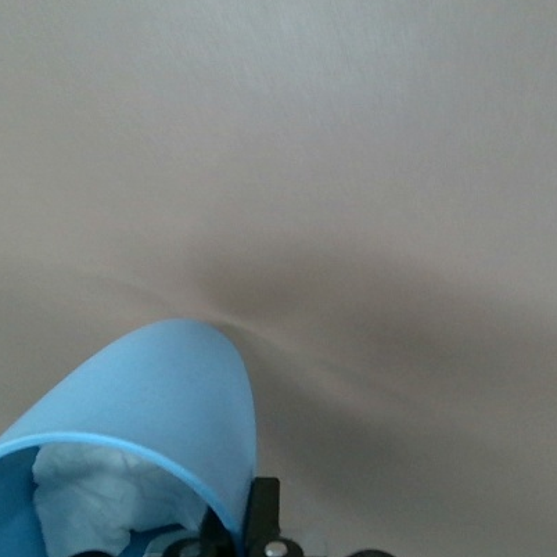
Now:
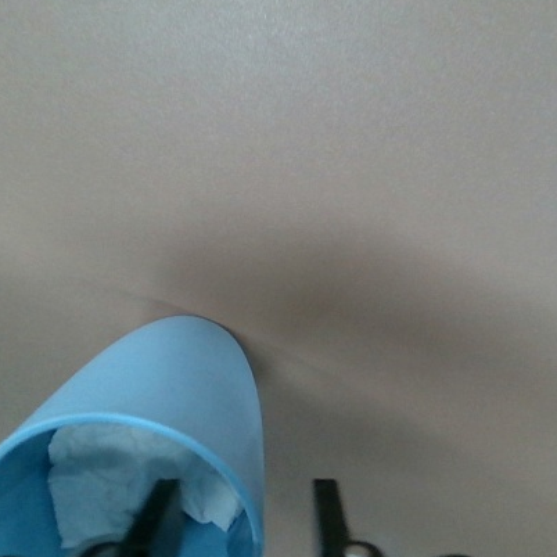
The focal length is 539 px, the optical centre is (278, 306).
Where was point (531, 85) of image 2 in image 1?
out of view
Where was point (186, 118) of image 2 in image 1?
[339, 149]
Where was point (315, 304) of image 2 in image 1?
[450, 312]
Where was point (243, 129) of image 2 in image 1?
[389, 157]
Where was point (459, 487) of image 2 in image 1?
out of view
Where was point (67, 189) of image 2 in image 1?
[229, 214]
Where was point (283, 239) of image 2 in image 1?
[423, 253]
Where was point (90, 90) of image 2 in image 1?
[255, 128]
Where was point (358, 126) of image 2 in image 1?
[495, 150]
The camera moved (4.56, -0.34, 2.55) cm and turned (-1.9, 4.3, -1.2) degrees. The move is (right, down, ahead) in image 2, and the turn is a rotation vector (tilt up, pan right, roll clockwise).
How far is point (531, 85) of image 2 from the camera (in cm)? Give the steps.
Same point in image 1: out of view, so can't triangulate
Depth ≈ 19.7 cm
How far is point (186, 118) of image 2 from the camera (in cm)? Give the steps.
Same point in image 1: (339, 149)
Lens distortion: small
With the camera's turn undone = (339, 149) rotated by (1.9, -4.3, 1.2) degrees = (302, 131)
Disparity in x = 302 − 186 = 116 px
Pixels from centre = 302 − 278 = 24 px
Depth = (focal length × move right − pixels from centre × move ahead) / disparity = (539 × 4.56 − 24 × 2.55) / 116 = (2457.84 − 61.2) / 116 = 2396.64 / 116 = 20.7 cm
